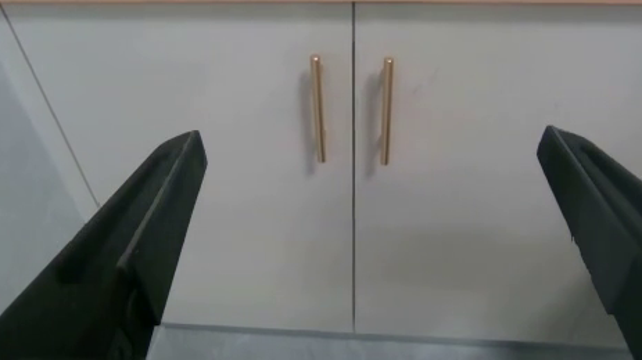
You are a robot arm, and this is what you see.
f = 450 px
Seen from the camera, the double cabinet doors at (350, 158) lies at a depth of 59.9 centimetres.
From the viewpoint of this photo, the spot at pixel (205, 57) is 52.1 centimetres away.
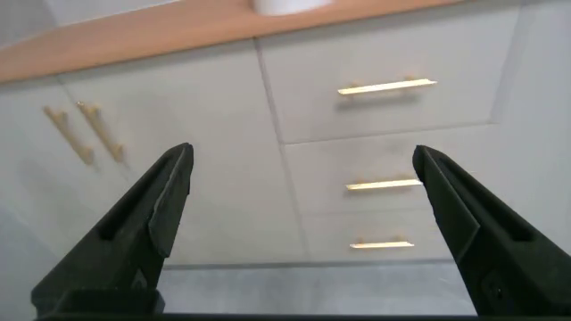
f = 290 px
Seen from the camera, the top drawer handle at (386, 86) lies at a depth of 49.3 centimetres.
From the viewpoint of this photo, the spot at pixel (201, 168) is 65.7 centimetres away.
